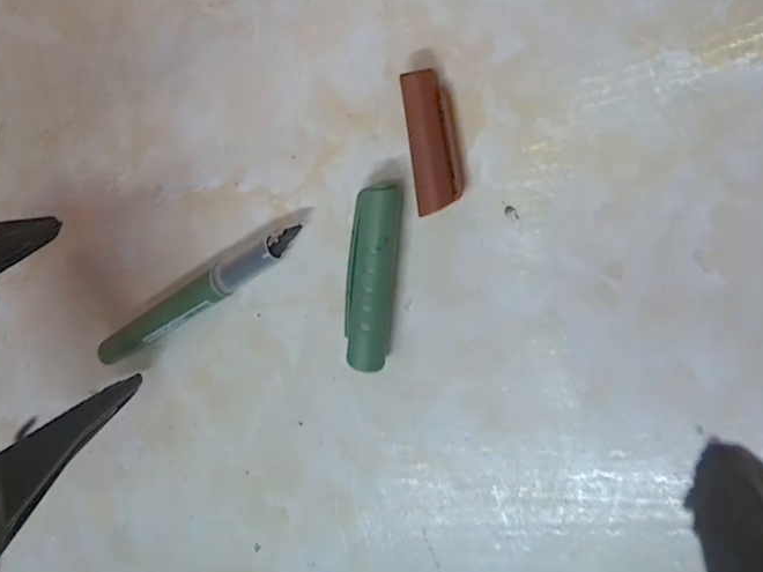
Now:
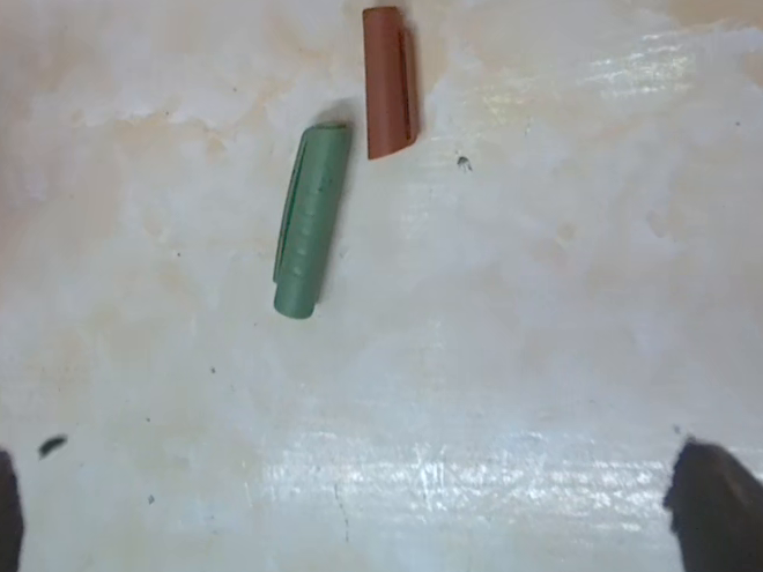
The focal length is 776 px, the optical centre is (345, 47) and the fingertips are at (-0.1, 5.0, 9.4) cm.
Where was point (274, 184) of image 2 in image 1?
[337, 244]
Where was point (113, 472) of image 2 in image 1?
[221, 522]
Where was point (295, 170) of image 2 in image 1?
[354, 231]
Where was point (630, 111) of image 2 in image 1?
[665, 150]
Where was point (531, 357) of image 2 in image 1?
[594, 397]
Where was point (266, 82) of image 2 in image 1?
[321, 148]
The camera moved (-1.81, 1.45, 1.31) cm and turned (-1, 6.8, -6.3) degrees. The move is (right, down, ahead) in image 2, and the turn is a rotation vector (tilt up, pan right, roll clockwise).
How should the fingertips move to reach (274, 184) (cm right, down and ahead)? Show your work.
Same point in image 1: (337, 244)
Lens distortion: small
With the camera's turn undone = (337, 244) rotated by (1, -6.8, 6.3) degrees = (224, 224)
Disparity in x = 224 - 274 = -50 px
Pixels from centre = 224 - 345 = -121 px
Depth = (focal length × move right - pixels from centre × move ahead) / disparity = (776 × (-1.81) - (-121) × 1.31) / (-50) = (-1404.56 - (-158.51)) / (-50) = -1246.05 / (-50) = 24.9 cm
Right of the camera ≈ -2.3 cm
Down from the camera ≈ 4.1 cm
Offset = (right, down, depth) - fingertips = (-2.3, 4.1, 24.9) - (-0.1, 5.0, 9.4) = (-2.2, -0.9, 15.5) cm
Between the fingers? no
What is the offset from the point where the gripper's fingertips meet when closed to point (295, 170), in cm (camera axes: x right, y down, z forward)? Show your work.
Same point in image 1: (354, 231)
Lens distortion: small
With the camera's turn undone = (354, 231) rotated by (1, -6.8, 6.3) degrees = (242, 213)
Disparity in x = 242 - 295 = -53 px
Pixels from centre = 242 - 345 = -103 px
Depth = (focal length × move right - pixels from centre × move ahead) / disparity = (776 × (-1.81) - (-103) × 1.31) / (-53) = (-1404.56 - (-134.93)) / (-53) = -1269.63 / (-53) = 24.0 cm
Right of the camera ≈ -1.6 cm
Down from the camera ≈ 3.5 cm
Offset = (right, down, depth) - fingertips = (-1.6, 3.5, 24.0) - (-0.1, 5.0, 9.4) = (-1.5, -1.5, 14.6) cm
Between the fingers? no
